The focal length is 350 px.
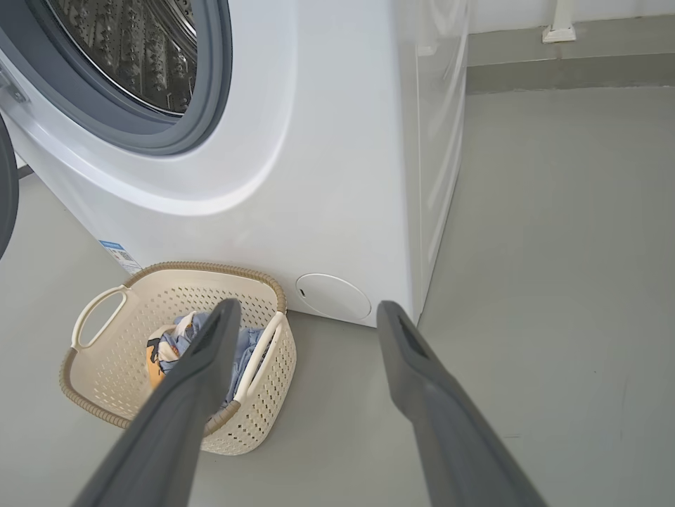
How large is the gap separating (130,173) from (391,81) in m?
0.36

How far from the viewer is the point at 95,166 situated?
442 mm

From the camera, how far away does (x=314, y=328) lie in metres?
0.52

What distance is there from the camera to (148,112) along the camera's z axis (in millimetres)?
412

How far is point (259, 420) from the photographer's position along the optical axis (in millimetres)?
363

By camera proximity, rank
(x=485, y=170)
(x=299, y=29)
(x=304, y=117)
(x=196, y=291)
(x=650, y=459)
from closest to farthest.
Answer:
(x=299, y=29), (x=304, y=117), (x=650, y=459), (x=196, y=291), (x=485, y=170)

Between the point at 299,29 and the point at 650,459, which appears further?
the point at 650,459

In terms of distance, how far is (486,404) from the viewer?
1.328 ft

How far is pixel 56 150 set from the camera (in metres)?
0.43

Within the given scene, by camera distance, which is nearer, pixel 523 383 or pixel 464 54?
pixel 523 383

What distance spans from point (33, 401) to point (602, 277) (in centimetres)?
87.1

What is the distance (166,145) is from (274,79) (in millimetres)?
176

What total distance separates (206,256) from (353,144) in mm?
306

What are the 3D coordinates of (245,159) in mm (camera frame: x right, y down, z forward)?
(-92, -95, 347)

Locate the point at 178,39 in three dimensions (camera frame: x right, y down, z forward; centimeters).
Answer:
(-22.8, -31.2, 48.0)

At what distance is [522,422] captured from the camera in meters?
0.39

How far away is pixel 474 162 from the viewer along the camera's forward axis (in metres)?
0.72

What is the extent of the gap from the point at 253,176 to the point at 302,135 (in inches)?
3.43

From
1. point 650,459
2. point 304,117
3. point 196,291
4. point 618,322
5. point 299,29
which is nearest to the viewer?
point 299,29

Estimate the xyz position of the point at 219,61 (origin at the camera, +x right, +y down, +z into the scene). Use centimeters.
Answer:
(-9.6, -15.8, 27.8)

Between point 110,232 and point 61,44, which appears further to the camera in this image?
point 110,232

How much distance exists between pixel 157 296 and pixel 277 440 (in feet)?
0.91

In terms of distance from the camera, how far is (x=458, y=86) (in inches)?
19.84
